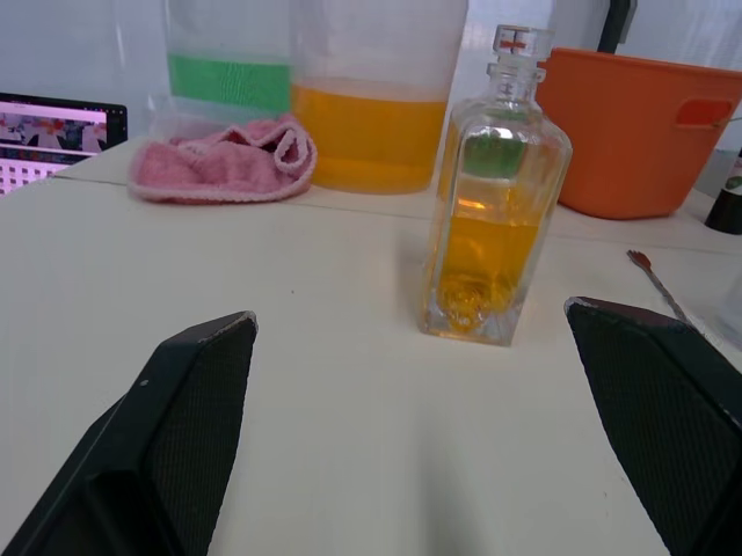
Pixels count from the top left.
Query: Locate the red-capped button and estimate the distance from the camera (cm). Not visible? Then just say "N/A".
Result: N/A
